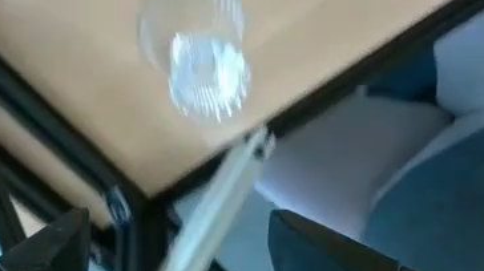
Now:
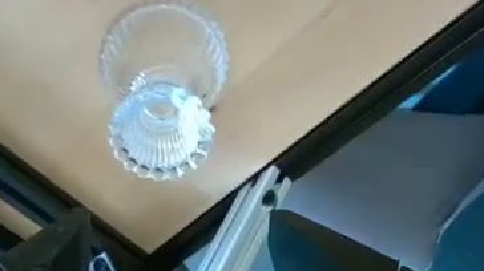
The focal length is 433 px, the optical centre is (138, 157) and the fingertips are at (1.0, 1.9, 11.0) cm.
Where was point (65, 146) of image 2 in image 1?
[93, 97]
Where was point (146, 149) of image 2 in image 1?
[197, 95]
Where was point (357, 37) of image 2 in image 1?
[344, 25]
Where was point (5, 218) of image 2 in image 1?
[31, 158]
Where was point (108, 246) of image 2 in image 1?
[121, 184]
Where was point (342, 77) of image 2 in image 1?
[328, 57]
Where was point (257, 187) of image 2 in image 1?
[248, 145]
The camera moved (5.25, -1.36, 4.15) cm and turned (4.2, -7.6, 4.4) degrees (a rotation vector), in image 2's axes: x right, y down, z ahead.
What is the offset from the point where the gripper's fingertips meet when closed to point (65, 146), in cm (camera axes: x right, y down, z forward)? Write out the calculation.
In image 1: (93, 97)
Lens distortion: small
Without the rotation = (93, 97) rotated by (-4.2, 7.6, -4.4) degrees = (147, 131)
Disparity in x = 147 - 65 = 82 px
Pixels from centre = 147 - 138 = 9 px
Depth = (focal length * move right - pixels from centre * move ahead) / disparity = (433 * 5.25 - 9 * 4.15) / 82 = (2273.25 - 37.35) / 82 = 2235.9 / 82 = 27.3 cm
Right of the camera = (x - centre x) * depth / focal length = (65 - 138) * 27.3 / 433 = -4.6 cm
Down from the camera = (y - centre y) * depth / focal length = (146 - 157) * 27.3 / 433 = -0.7 cm
From the fingertips = (right, down, depth) - fingertips = (-4.6, -0.7, 27.3) - (1.0, 1.9, 11.0) = (-5.6, -2.6, 16.3) cm
Between the fingers? no
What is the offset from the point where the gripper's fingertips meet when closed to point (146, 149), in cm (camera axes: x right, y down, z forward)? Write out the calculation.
In image 1: (197, 95)
Lens distortion: small
Without the rotation = (197, 95) rotated by (-4.2, 7.6, -4.4) degrees = (252, 119)
Disparity in x = 252 - 146 = 106 px
Pixels from centre = 252 - 138 = 114 px
Depth = (focal length * move right - pixels from centre * move ahead) / disparity = (433 * 5.25 - 114 * 4.15) / 106 = (2273.25 - 473.1) / 106 = 1800.15 / 106 = 17.0 cm
Right of the camera = (x - centre x) * depth / focal length = (146 - 138) * 17.0 / 433 = 0.3 cm
Down from the camera = (y - centre y) * depth / focal length = (149 - 157) * 17.0 / 433 = -0.3 cm
From the fingertips = (right, down, depth) - fingertips = (0.3, -0.3, 17.0) - (1.0, 1.9, 11.0) = (-0.7, -2.2, 6.0) cm
Between the fingers? no
